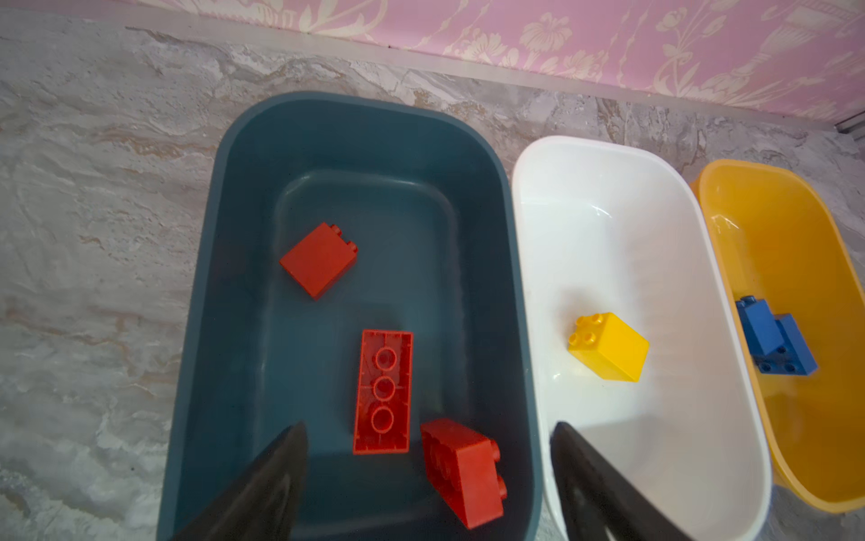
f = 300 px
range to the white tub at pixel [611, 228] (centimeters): 28
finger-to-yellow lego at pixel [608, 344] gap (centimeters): 18
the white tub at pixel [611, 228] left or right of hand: right
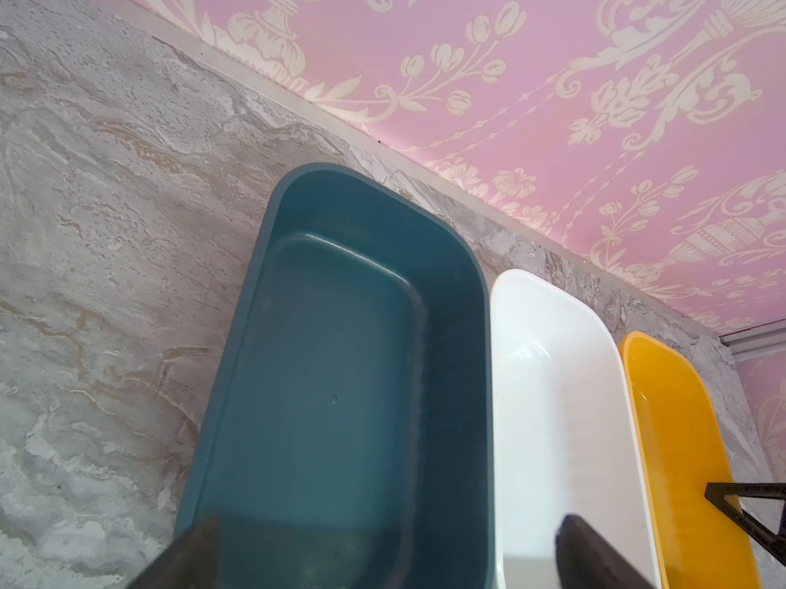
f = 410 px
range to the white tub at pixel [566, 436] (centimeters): 38
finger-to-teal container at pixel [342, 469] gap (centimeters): 17
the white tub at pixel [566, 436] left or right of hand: right
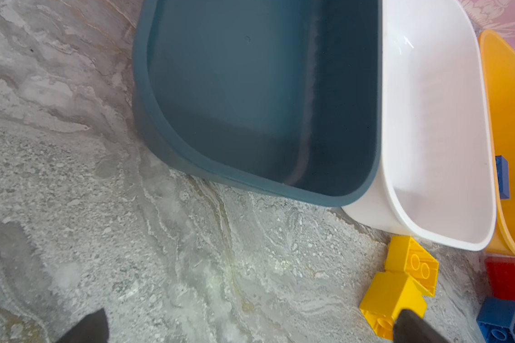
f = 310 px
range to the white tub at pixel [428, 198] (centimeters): 32
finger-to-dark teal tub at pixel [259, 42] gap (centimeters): 21
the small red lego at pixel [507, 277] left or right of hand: right
